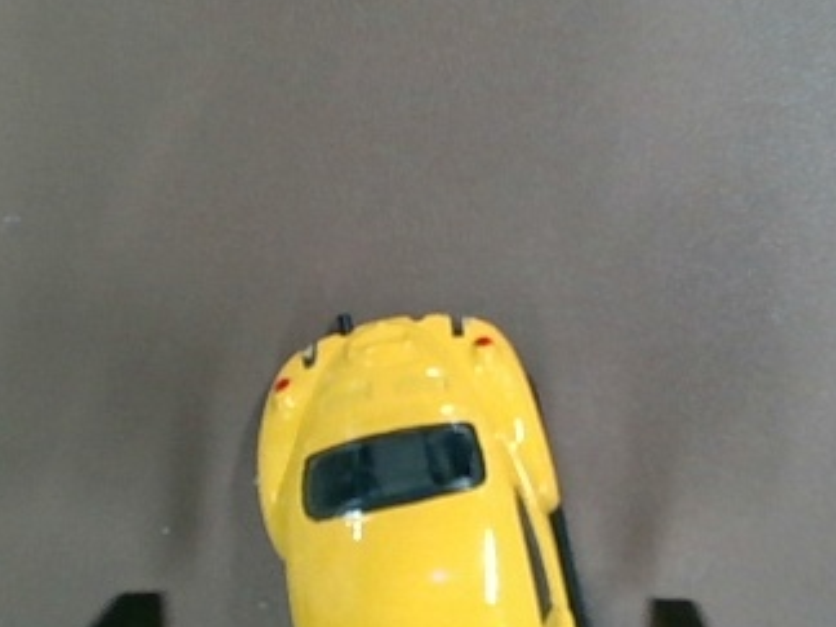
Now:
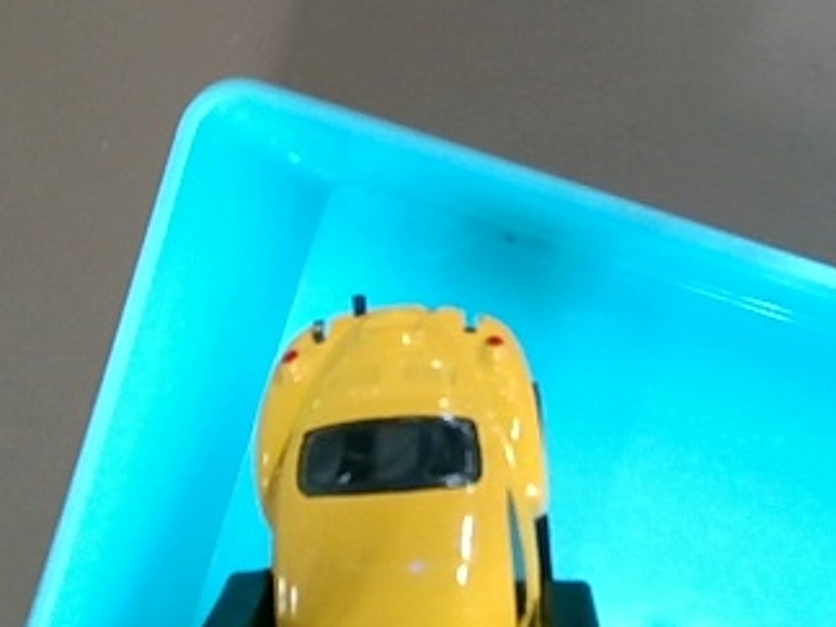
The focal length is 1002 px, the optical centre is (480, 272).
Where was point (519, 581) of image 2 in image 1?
moved
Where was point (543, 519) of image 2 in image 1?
moved
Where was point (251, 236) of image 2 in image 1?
out of view
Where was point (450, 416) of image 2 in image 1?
moved
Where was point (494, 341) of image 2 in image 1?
moved
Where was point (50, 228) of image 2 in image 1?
out of view
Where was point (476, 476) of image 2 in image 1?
moved
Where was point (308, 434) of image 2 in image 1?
moved
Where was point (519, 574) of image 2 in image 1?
moved
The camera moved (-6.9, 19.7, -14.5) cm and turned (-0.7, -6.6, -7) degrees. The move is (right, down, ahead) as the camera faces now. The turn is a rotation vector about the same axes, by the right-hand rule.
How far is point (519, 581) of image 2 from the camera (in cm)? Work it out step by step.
Same point in image 1: it moved, so can't triangulate
Estimated depth ≈ 14.6 cm
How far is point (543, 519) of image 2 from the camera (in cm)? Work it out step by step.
Same point in image 1: it moved, so can't triangulate
Estimated depth ≈ 16.6 cm
